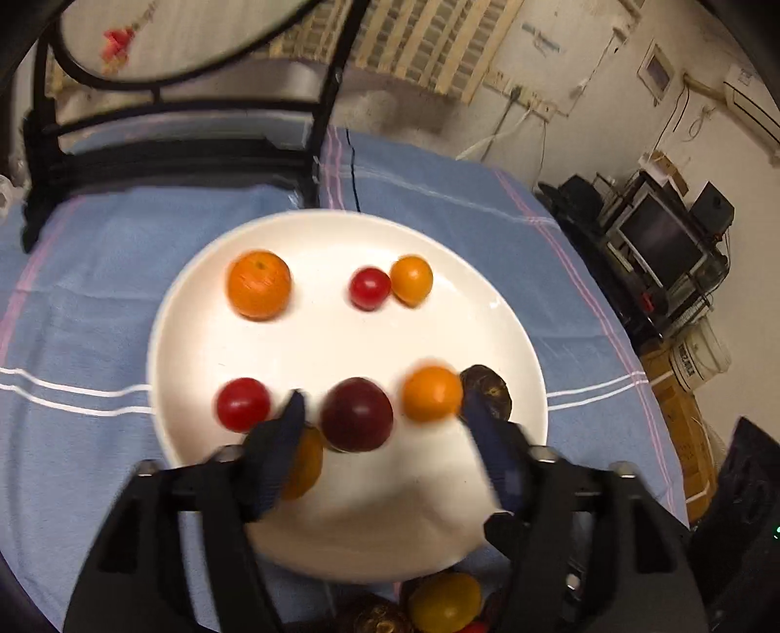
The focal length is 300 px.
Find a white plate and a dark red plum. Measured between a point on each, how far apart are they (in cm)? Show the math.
White plate: pixel (185, 312), depth ≈ 14.8 cm
Dark red plum: pixel (357, 414), depth ≈ 13.4 cm
Gap in the image plane ≈ 11.5 cm
Depth gap = 14.8 − 13.4 = 1.4 cm
Distance = √(gap in the image plane² + depth gap²) = √(11.5² + 1.4²) = 11.6 cm
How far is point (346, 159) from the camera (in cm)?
37.3
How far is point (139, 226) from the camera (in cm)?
19.6
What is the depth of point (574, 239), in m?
0.948
